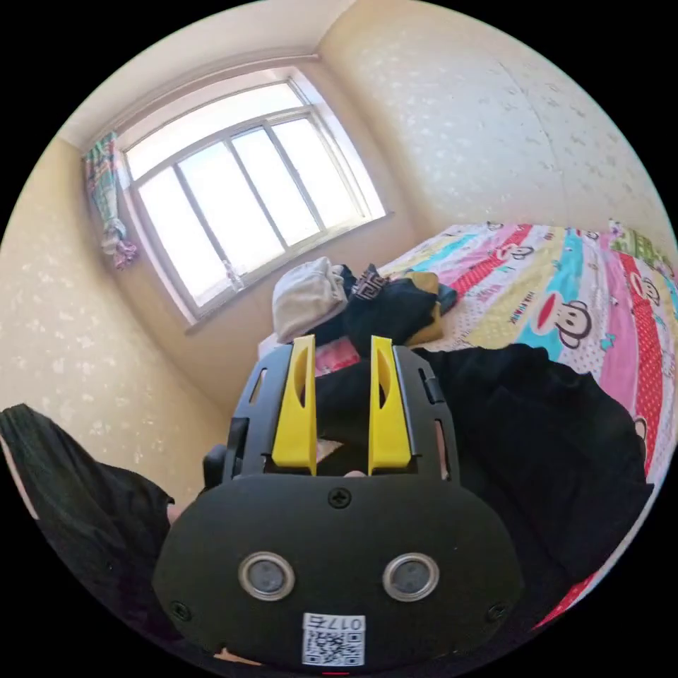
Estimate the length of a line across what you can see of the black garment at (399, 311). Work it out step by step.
Physical size ≈ 26.7 cm
Endpoints: (345, 330), (436, 299)
Size in pixels = √((436 - 345)² + (330 - 299)²) = 96 px
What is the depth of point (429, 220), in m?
1.428
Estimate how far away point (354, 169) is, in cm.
133.2
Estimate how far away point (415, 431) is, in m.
0.066
